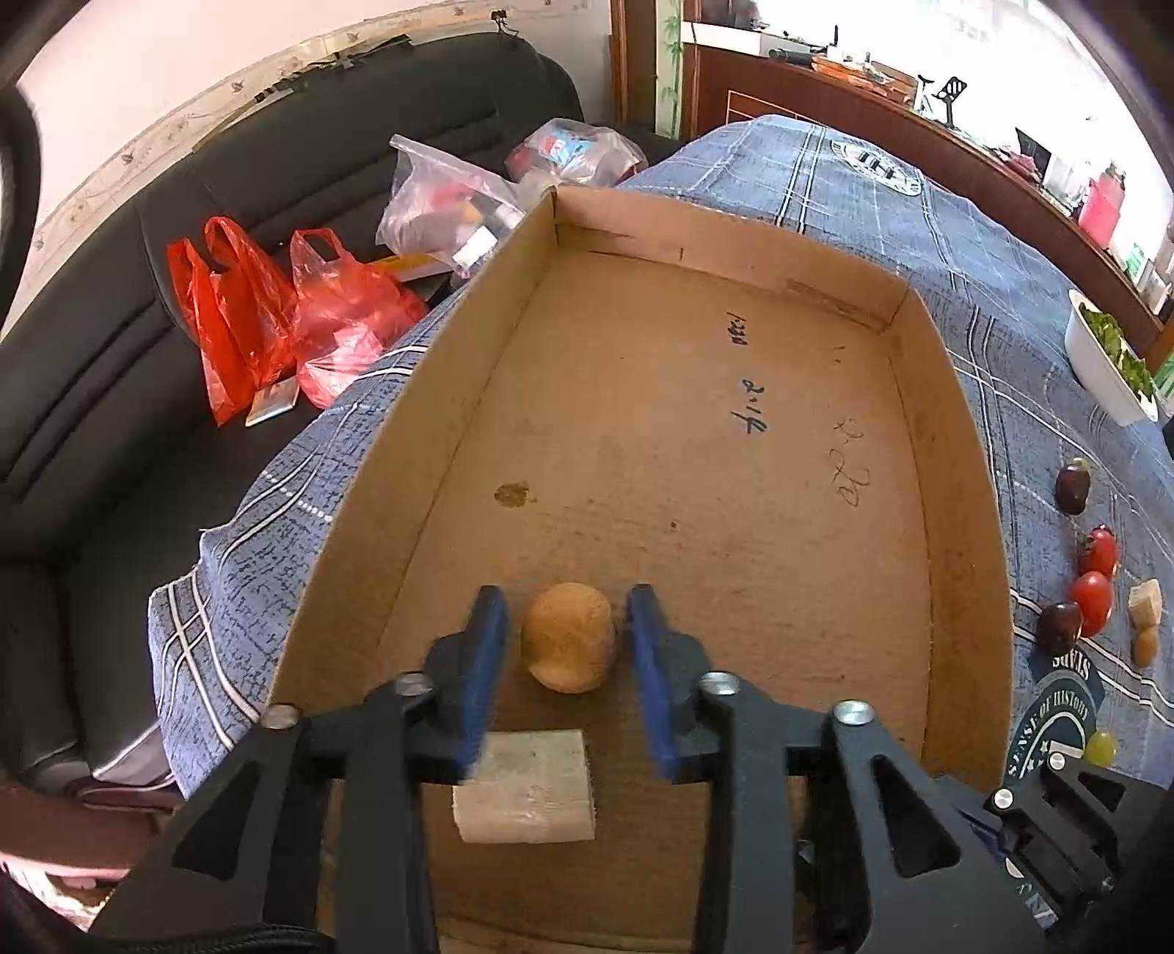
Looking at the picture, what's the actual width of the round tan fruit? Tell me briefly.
roughly 0.9 in
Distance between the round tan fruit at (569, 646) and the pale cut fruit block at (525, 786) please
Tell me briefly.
Best guess: 1.4 in.
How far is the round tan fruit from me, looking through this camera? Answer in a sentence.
It's about 4.0 in away.
